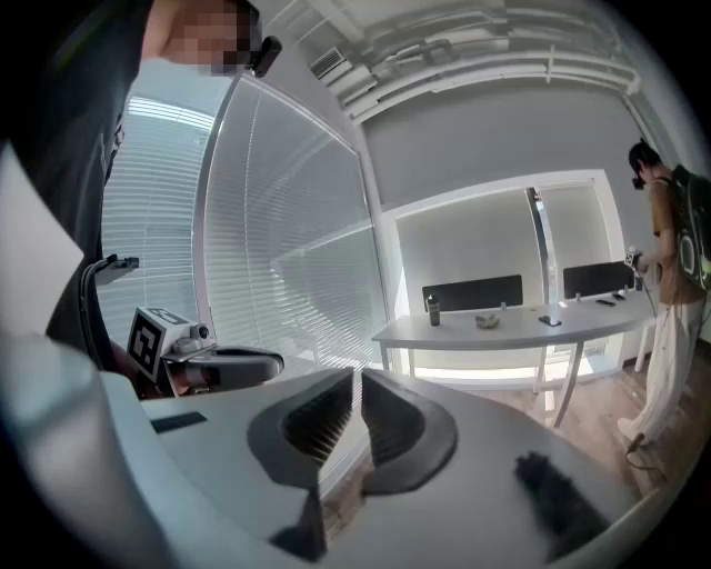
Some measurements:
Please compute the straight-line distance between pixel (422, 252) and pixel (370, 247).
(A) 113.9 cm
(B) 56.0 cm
B
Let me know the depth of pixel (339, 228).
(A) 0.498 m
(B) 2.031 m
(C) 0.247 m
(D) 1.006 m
D
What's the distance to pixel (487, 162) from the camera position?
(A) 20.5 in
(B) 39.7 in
B
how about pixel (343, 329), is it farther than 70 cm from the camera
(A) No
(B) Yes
B
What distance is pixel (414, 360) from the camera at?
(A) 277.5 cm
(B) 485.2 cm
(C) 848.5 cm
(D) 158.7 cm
D
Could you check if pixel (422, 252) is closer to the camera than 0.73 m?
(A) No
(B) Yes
A
